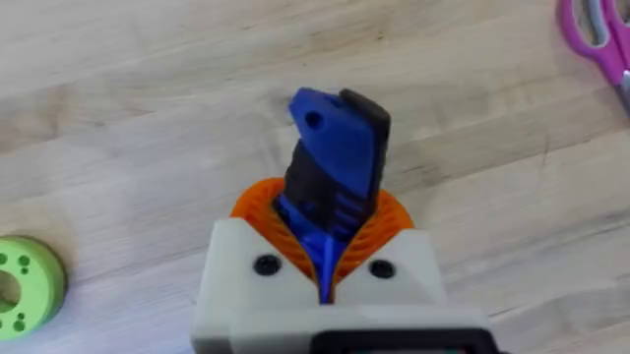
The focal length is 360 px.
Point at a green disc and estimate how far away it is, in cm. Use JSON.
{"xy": [28, 288], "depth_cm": 30.8}
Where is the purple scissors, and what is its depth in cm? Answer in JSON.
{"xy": [600, 35], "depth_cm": 35.3}
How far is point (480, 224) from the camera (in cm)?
35.3
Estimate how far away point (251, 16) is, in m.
0.340
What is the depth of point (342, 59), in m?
0.346
